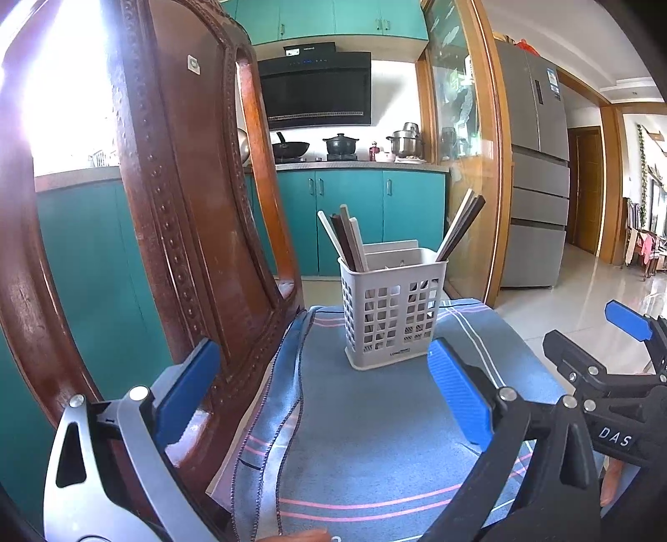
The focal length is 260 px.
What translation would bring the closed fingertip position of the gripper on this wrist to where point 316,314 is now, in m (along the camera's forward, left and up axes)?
(0.359, 0.011, -0.053)

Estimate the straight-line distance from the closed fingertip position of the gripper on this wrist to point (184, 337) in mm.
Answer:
124

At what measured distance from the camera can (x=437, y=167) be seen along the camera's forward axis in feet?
4.698

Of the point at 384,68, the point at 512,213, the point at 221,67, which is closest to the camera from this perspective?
the point at 221,67

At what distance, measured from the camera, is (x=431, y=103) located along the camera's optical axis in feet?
5.096

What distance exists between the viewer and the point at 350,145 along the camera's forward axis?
5.409ft

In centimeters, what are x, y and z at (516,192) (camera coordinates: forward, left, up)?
(125.9, -126.2, 49.7)

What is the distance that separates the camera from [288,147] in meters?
1.591

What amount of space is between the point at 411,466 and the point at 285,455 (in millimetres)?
134

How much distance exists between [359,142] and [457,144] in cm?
80.6

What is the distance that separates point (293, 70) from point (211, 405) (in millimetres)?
1983

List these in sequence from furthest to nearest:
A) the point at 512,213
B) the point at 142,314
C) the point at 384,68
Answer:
1. the point at 384,68
2. the point at 512,213
3. the point at 142,314

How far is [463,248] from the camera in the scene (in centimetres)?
132.3

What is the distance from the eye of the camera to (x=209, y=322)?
209 millimetres

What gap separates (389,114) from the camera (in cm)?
176.8

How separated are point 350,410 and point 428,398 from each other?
106 millimetres

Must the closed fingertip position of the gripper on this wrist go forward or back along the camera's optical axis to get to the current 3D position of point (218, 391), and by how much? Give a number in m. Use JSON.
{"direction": "forward", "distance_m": 0.069}

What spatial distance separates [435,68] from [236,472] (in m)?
2.228

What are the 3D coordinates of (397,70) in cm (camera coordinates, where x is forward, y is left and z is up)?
(162.9, -63.8, 168.4)

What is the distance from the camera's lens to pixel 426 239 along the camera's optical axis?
1.600 metres

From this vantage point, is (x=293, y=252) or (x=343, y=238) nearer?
(x=343, y=238)

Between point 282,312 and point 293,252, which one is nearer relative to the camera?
point 282,312

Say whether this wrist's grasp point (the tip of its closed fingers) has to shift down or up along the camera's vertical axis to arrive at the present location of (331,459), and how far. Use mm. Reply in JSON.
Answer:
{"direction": "down", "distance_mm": 166}

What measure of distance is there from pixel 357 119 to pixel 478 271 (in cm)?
142.4

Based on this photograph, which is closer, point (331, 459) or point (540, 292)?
point (331, 459)

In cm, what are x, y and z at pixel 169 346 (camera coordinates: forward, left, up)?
(18.1, 12.7, -6.5)

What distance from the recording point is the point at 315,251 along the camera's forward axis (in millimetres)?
1695
